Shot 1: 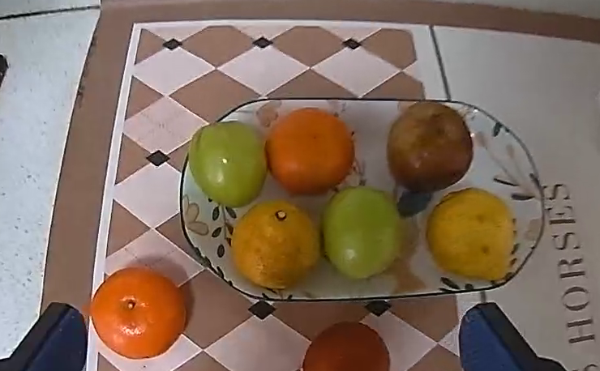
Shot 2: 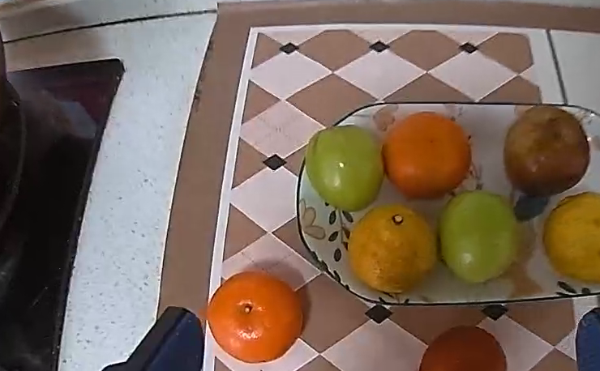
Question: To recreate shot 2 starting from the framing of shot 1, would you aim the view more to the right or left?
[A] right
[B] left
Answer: B

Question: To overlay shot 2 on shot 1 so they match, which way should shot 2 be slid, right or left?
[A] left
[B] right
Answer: A

